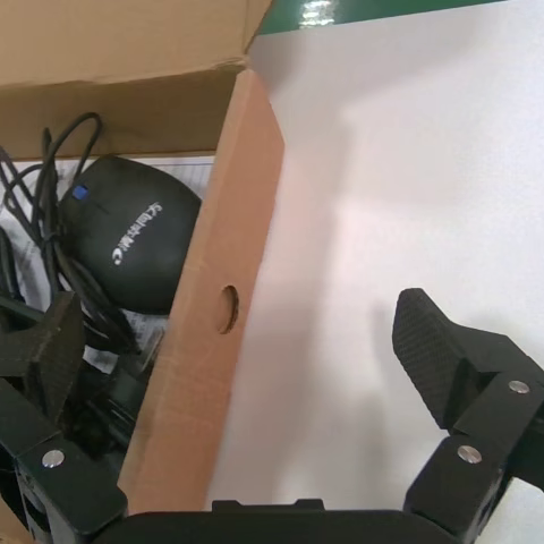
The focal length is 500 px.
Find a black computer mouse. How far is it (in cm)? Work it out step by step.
Position in the image: (126, 206)
Edges: (104, 290), (142, 163)
Apparent size = sqrt((142 - 104)^2 + (290 - 163)^2) = 133 px
True size ≈ 5.5 cm
Depth = focal length * true size / apparent size = 500 * 5.5 / 133 = 20.7 cm
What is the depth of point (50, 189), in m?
0.212
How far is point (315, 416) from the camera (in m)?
0.173
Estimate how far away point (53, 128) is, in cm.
24.7
